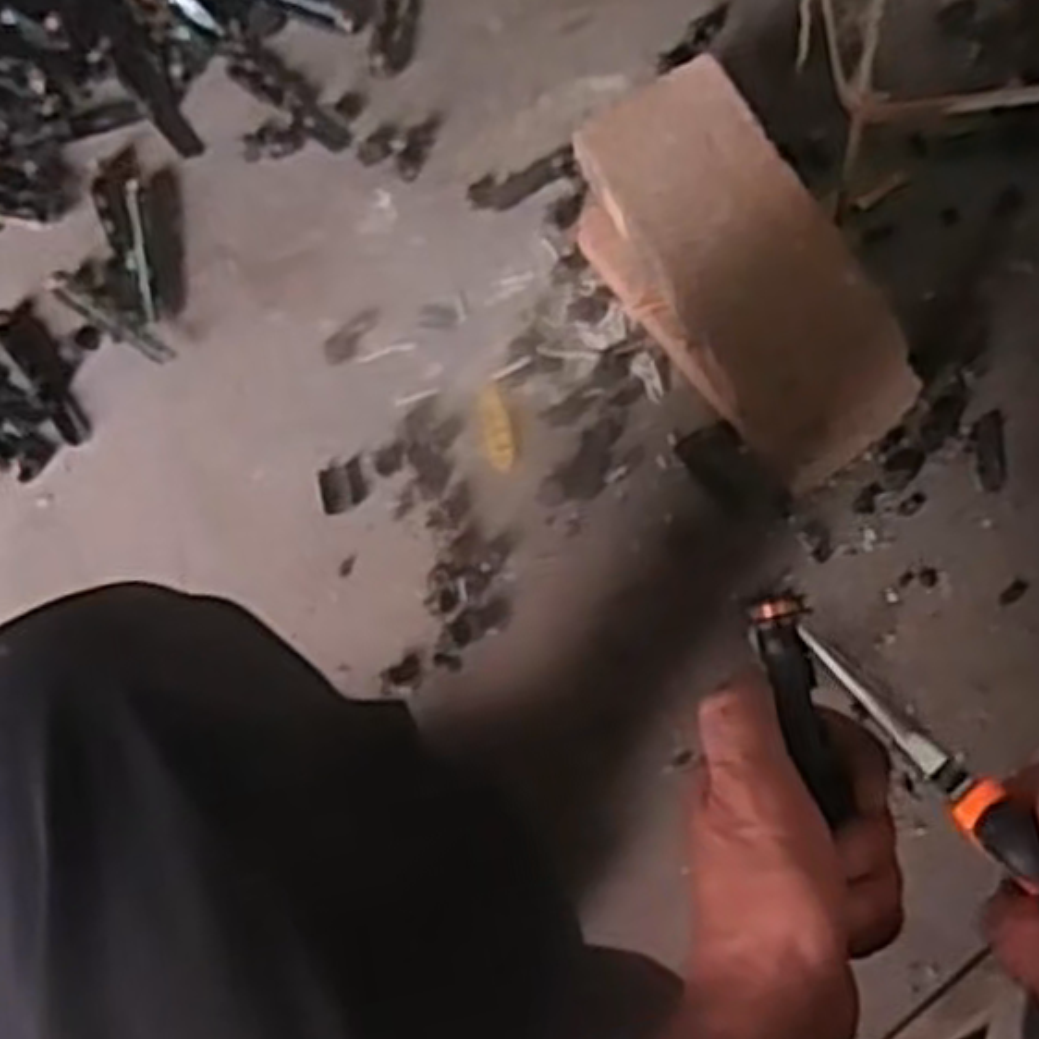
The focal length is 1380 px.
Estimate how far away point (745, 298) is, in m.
0.804
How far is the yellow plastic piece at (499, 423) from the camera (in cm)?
88.7
